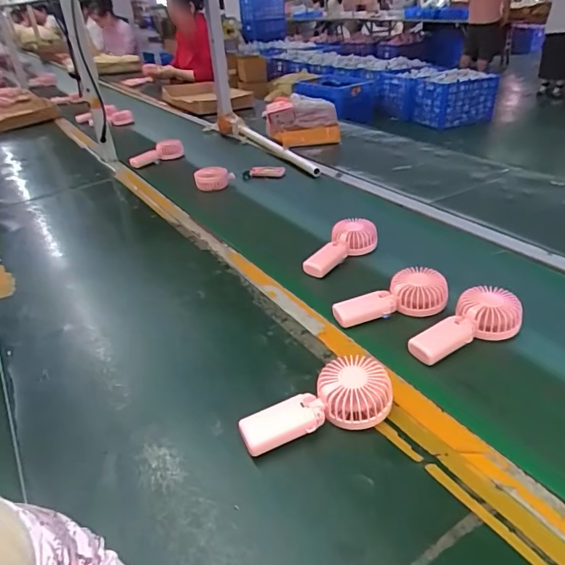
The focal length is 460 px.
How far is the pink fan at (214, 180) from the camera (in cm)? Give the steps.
Edges: (194, 181), (235, 176)
Actual span ≈ 10.9 cm
Span in pixels = √((235 − 194)² + (181 − 176)²) = 41 px
Distance from the camera = focal length × actual span ÷ span in pixels = 460 × 10.9 ÷ 41 = 122.3 cm
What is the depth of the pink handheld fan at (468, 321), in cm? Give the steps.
Edges: (407, 344), (522, 304)
Actual span ≈ 17.7 cm
Span in pixels = √((522 − 407)² + (344 − 304)²) = 122 px
Distance from the camera = focal length × actual span ÷ span in pixels = 460 × 17.7 ÷ 122 = 66.7 cm
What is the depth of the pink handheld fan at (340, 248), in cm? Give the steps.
Edges: (302, 266), (376, 227)
Actual span ≈ 16.1 cm
Span in pixels = √((376 − 302)² + (266 − 227)²) = 84 px
Distance from the camera = focal length × actual span ÷ span in pixels = 460 × 16.1 ÷ 84 = 88.2 cm
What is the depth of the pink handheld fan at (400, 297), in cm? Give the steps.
Edges: (332, 305), (448, 289)
Actual span ≈ 18.4 cm
Span in pixels = √((448 − 332)² + (305 − 289)²) = 117 px
Distance from the camera = focal length × actual span ÷ span in pixels = 460 × 18.4 ÷ 117 = 72.3 cm
